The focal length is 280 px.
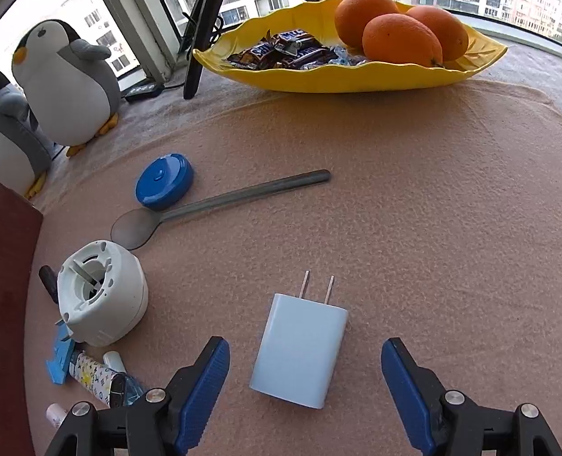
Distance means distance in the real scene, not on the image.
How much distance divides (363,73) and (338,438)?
21.8 centimetres

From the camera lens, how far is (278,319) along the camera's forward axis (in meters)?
0.120

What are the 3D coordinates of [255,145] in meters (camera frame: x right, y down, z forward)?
(-0.020, -0.066, 0.212)

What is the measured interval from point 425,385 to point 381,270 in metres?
0.080

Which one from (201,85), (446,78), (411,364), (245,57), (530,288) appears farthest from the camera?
(201,85)

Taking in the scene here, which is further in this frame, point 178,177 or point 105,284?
point 178,177

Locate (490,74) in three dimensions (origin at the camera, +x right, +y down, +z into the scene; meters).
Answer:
(0.239, -0.200, 0.223)

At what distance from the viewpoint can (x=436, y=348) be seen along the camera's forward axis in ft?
0.375

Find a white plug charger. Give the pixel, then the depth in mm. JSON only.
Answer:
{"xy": [303, 316], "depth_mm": 118}

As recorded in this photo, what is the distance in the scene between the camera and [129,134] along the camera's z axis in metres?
0.284

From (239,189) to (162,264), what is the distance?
73mm

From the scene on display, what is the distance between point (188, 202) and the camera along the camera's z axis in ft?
0.650

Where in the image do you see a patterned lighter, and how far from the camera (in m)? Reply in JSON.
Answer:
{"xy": [92, 372], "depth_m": 0.126}

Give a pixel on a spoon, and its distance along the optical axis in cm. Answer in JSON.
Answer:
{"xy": [222, 200], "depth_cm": 18.6}

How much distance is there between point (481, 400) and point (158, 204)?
0.244 metres

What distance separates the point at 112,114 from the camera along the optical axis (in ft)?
1.019

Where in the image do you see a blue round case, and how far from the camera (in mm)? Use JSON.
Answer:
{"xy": [164, 179], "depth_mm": 198}

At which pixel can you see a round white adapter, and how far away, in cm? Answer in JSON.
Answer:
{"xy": [99, 298], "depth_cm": 12.2}

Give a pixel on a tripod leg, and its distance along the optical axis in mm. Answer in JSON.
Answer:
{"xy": [192, 78], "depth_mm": 270}

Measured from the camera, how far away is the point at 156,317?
0.158 m

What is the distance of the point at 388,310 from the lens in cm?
13.1

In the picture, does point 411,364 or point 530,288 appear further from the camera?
point 530,288

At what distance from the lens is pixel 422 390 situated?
6.5 centimetres
